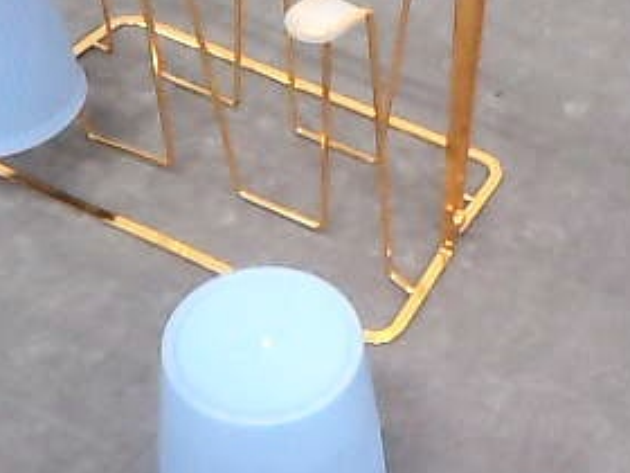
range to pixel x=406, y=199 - 47.6 cm.
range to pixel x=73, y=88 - 44.9 cm.
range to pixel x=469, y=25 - 36.3 cm.
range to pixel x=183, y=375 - 28.1 cm.
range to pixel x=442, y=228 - 44.3 cm.
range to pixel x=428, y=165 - 49.2 cm.
